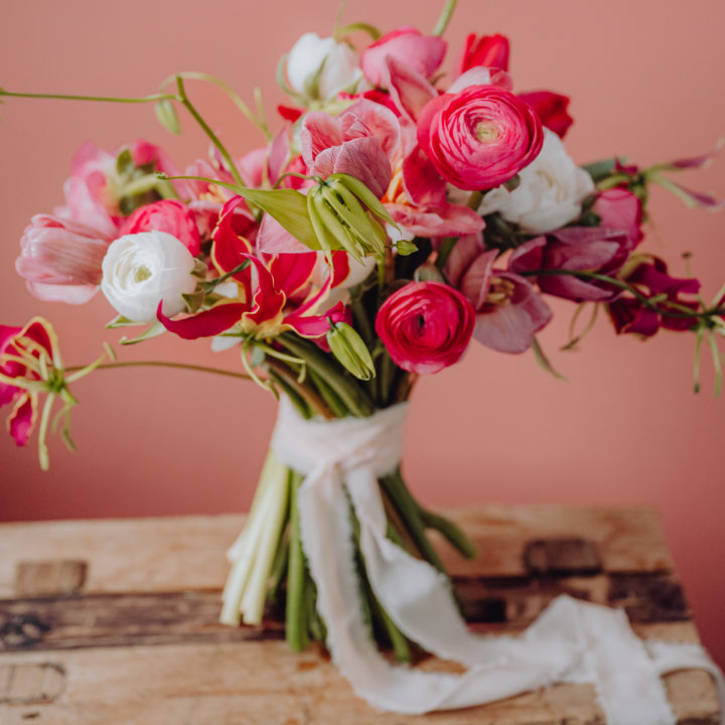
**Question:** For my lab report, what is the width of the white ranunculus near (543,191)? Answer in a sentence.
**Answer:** The span of the white ranunculus near (543,191) from edge to edge is 48 mm.

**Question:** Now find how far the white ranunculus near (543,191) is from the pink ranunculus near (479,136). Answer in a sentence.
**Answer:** As the crow flies, the pink ranunculus near (479,136) to the white ranunculus near (543,191) is 91 mm.

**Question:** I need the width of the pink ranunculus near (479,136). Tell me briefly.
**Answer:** In reality, the pink ranunculus near (479,136) is 57 mm wide.

